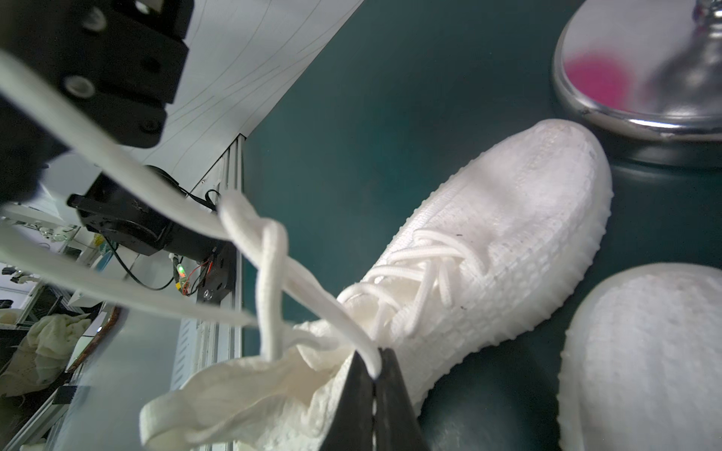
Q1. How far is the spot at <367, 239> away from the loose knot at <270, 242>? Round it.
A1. 17 centimetres.

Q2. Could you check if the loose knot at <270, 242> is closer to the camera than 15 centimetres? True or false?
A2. True.

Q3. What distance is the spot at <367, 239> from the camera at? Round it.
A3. 23 centimetres.

